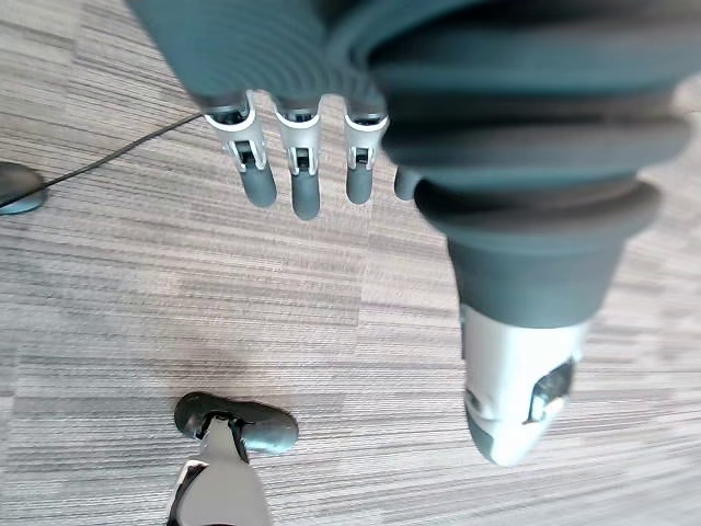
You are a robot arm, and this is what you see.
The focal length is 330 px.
- distance the surface at column 91, row 124 to the surface at column 471, row 395: 23.6 inches.
- the surface at column 324, row 216 depth: 23.4 inches.
- depth of the surface at column 253, row 452: 22.0 inches.
- further back: the surface at column 91, row 124 or the surface at column 471, row 395: The surface at column 91, row 124.
